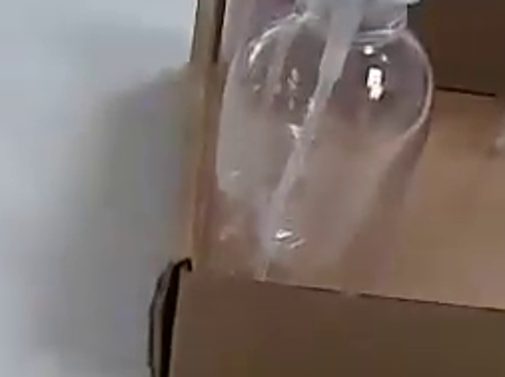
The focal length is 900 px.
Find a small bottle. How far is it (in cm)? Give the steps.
Position in the image: (326, 96)
Opposite edges: (246, 45), (429, 67)
Size in pixels = sqrt((429 - 246)**2 + (67 - 45)**2) = 184 px
Actual size ~ 3.7 cm
Depth = focal length * actual size / size in pixels = 900 * 3.7 / 184 = 18.1 cm
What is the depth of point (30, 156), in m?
0.317
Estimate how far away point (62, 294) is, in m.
0.276
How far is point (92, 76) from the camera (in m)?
0.348
